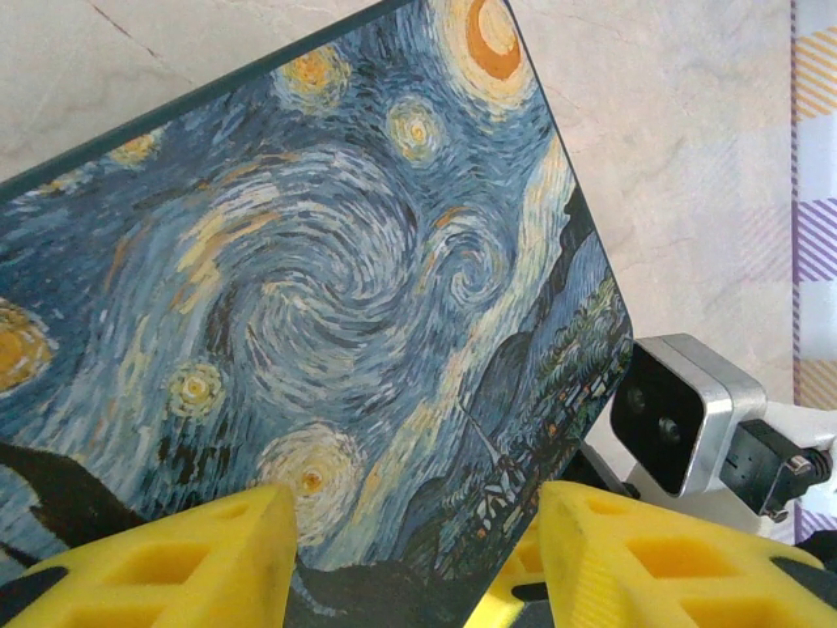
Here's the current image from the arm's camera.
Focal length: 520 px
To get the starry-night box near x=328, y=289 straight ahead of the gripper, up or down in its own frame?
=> up
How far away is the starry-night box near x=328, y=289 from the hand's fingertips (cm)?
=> 4.3 centimeters
